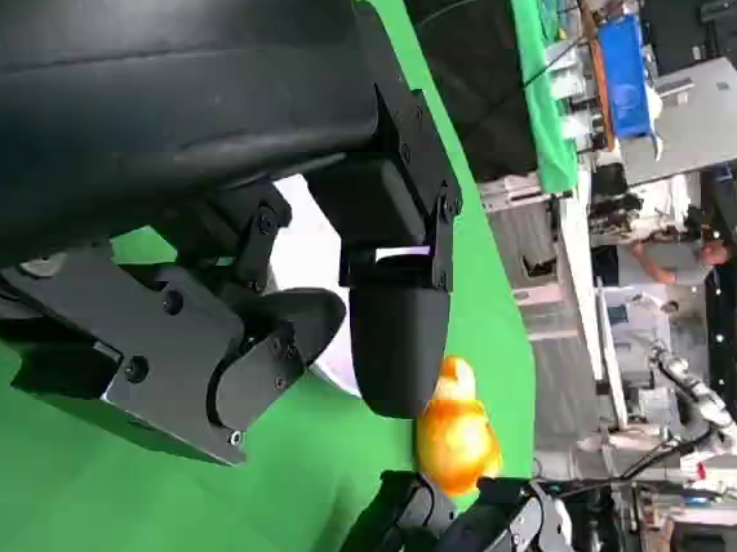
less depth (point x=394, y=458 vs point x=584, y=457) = point x=394, y=458
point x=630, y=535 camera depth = 2.78 meters
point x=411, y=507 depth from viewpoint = 0.25 meters
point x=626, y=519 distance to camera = 2.78 meters
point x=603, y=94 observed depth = 1.03 meters
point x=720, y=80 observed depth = 1.43 meters
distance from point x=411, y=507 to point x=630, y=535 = 3.22 meters
